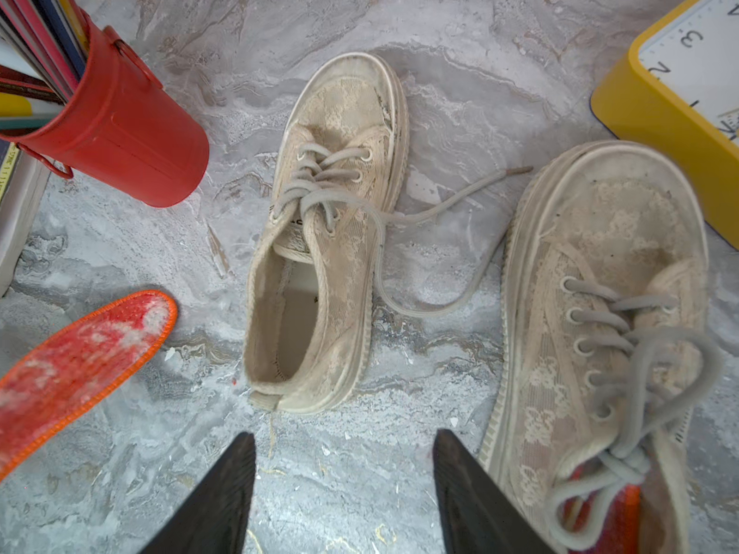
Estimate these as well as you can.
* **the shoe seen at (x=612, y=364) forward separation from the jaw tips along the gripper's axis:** 5 cm
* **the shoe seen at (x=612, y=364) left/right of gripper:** right
